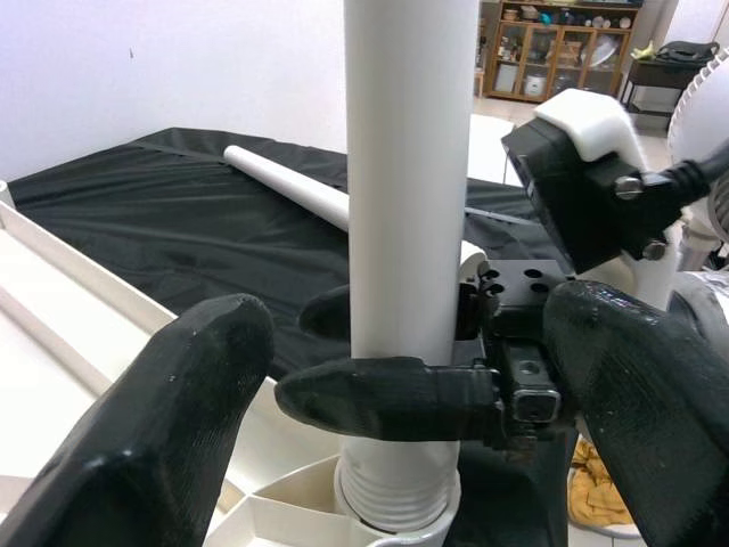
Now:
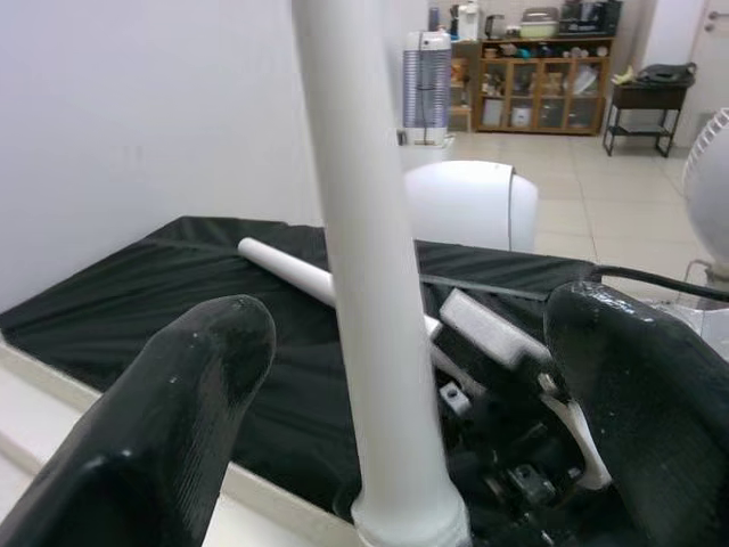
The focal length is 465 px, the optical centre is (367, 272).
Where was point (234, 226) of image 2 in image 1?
[222, 138]
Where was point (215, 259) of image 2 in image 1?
[200, 164]
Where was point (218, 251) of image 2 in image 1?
[204, 158]
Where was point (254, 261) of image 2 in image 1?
[238, 168]
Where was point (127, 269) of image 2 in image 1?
[112, 165]
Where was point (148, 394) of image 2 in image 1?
on the gripper
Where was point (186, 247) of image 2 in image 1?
[172, 153]
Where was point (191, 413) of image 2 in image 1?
on the gripper
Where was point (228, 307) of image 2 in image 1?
on the gripper
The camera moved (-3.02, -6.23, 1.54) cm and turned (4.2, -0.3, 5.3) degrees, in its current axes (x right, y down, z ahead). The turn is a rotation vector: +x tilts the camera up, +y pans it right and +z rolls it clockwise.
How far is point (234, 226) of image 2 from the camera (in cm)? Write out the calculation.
In image 1: (222, 138)
Lens distortion: small
Corrected for the turn = (222, 138) rotated by (-4.2, 0.3, -5.3) degrees = (217, 188)
Disparity in y = 188 − 226 = -38 px
Pixels from centre = 188 − 272 = -84 px
Depth = (focal length × move down − pixels from centre × move ahead) / disparity = (465 × (-6.23) − (-84) × 1.54) / (-38) = (-2896.95 − (-129.36)) / (-38) = -2767.59 / (-38) = 72.8 cm
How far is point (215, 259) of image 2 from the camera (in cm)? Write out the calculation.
In image 1: (200, 164)
Lens distortion: small
Corrected for the turn = (200, 164) rotated by (-4.2, 0.3, -5.3) degrees = (197, 215)
Disparity in y = 215 − 259 = -44 px
Pixels from centre = 215 − 272 = -57 px
Depth = (focal length × move down − pixels from centre × move ahead) / disparity = (465 × (-6.23) − (-57) × 1.54) / (-44) = (-2896.95 − (-87.78)) / (-44) = -2809.17 / (-44) = 63.8 cm
